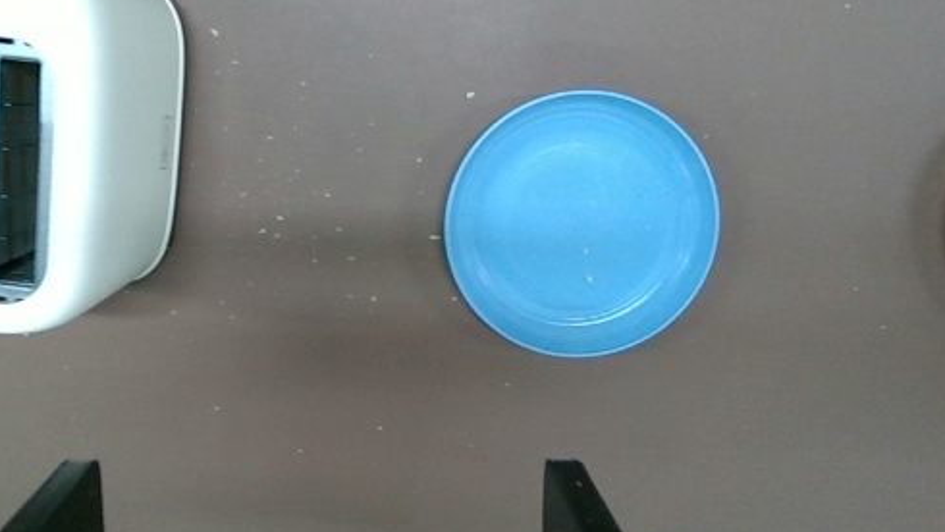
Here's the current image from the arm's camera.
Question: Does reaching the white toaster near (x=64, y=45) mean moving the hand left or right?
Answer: left

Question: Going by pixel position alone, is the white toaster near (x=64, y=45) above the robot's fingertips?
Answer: yes

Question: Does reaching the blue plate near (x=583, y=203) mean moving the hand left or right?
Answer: right

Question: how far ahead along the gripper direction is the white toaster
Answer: ~24.9 centimetres

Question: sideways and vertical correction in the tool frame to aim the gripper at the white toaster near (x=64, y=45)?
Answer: 15.7 centimetres left, 12.1 centimetres up

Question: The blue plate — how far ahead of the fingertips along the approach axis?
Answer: ~39.8 centimetres

